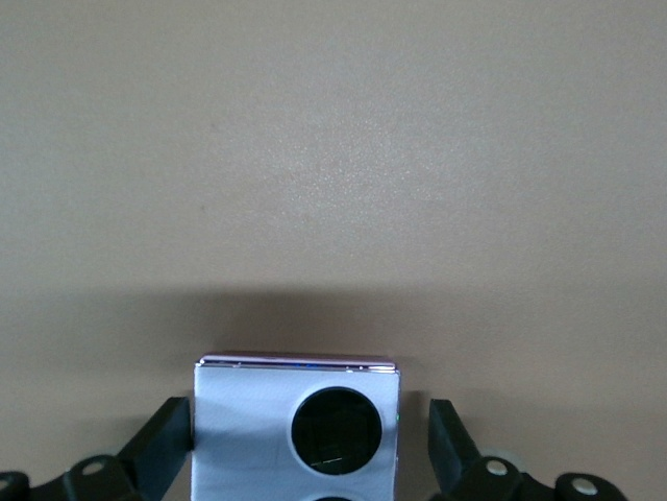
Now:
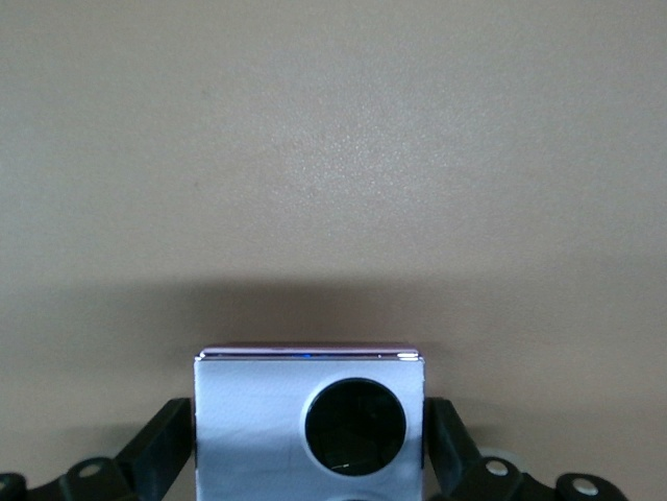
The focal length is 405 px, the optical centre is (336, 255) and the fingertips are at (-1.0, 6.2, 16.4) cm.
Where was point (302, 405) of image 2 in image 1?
[290, 410]
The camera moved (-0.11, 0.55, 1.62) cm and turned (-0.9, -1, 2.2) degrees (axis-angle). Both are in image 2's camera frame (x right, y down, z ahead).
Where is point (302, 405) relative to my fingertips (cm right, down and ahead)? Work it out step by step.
Same point in image 1: (290, 410)
Lens distortion: small
Without the rotation = (290, 410) rotated by (0.9, 1, -2.2) degrees = (303, 404)
Disparity in x = 303 - 302 = 1 px, too small to triangulate
Depth by eye ≈ 12.8 cm
Right of the camera = (x - centre x) × depth / focal length = (302 - 336) × 12.8 / 405 = -1.1 cm
Down from the camera = (y - centre y) × depth / focal length = (405 - 255) × 12.8 / 405 = 4.7 cm
From the fingertips = (right, down, depth) - fingertips = (-1.1, 4.7, 12.8) - (-1.0, 6.2, 16.4) = (-0.1, -1.5, -3.6) cm
Between the fingers? maybe
